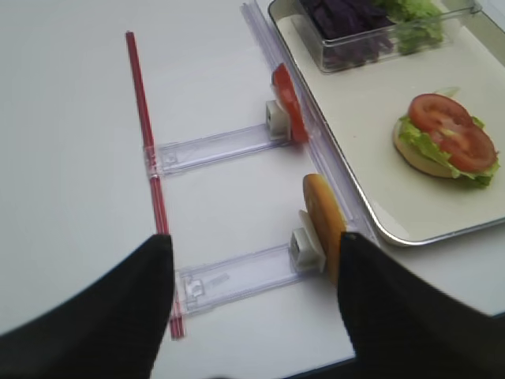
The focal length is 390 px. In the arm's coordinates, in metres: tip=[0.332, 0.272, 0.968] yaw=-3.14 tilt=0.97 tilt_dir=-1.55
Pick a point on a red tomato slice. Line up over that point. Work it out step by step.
Red tomato slice: at (437, 114)
Spot straight below the gripper: (260, 364)
Error right in the image ≈ 0.178 m
Error up in the image ≈ 0.216 m
Image right, in the arm's axes = (cos(yaw), sin(yaw)) = (cos(-3.14), sin(-3.14)) = (-1.000, -0.002)
Image up, in the arm's axes = (-sin(yaw), cos(yaw)) = (0.002, -1.000)
Move = error right * image right + error up * image up = 0.178 * (-1.000, -0.002) + 0.216 * (0.002, -1.000) = (-0.178, -0.216) m
Target = tip + move = (0.332, 0.272) + (-0.178, -0.216) = (0.154, 0.056) m
Length of the move = sqrt((-0.178)^2 + (-0.216)^2) = 0.280 m
Lined up before moving (within 0.02 m)? 0.280 >= 0.02, so no
